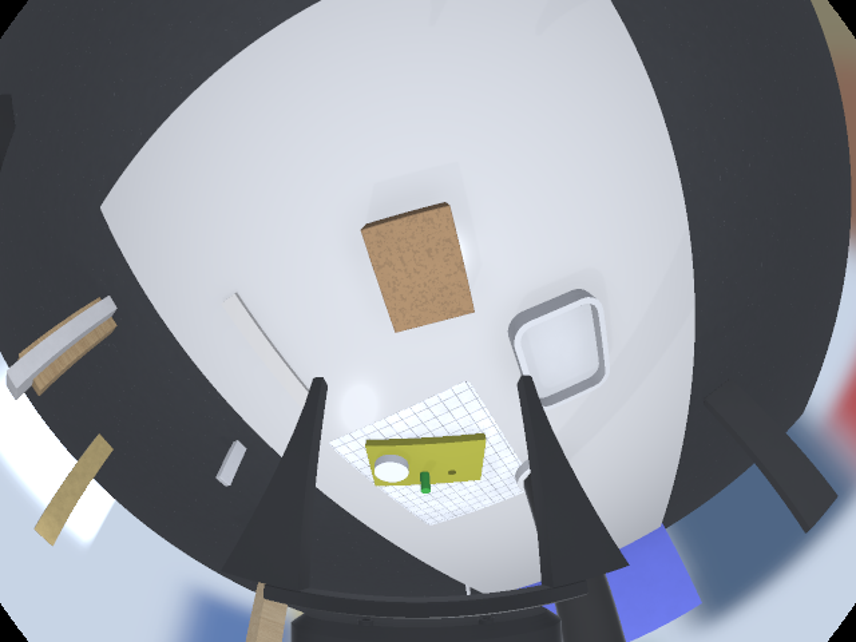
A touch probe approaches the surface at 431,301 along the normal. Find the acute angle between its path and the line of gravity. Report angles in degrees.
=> 0
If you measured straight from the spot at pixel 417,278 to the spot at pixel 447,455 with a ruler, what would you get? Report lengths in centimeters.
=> 26.5
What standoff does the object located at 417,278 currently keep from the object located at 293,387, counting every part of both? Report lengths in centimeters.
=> 14.6
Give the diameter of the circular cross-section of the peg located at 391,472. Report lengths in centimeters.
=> 4.8
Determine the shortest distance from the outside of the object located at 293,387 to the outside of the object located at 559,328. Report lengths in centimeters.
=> 24.6
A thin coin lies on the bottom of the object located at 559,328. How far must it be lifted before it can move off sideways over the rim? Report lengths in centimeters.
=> 1.7
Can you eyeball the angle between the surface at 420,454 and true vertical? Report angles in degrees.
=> 90
